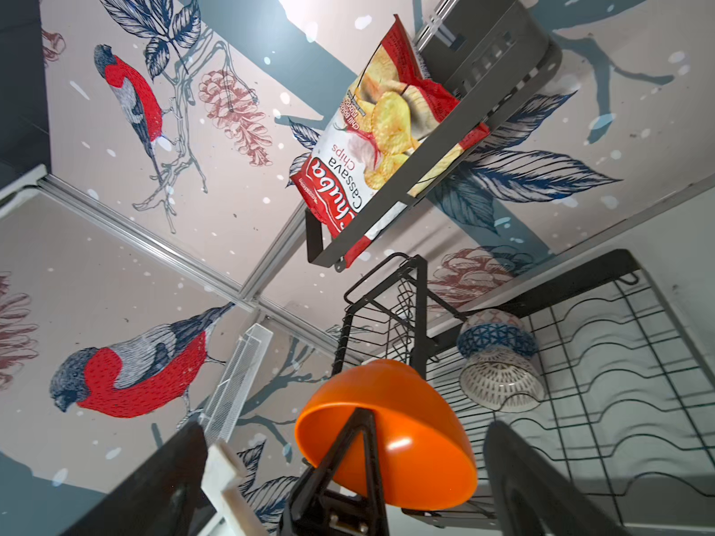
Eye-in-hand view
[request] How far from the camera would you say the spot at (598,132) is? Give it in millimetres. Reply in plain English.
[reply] Depth: 457 millimetres.
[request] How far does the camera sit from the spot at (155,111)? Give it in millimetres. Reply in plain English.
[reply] Roughly 554 millimetres from the viewpoint.
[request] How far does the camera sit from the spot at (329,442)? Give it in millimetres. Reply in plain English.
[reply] 226 millimetres.
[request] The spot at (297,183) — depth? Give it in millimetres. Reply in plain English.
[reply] The depth is 518 millimetres.
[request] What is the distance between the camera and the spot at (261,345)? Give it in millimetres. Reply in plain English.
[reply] I'd say 740 millimetres.
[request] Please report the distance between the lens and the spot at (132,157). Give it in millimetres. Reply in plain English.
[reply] About 631 millimetres.
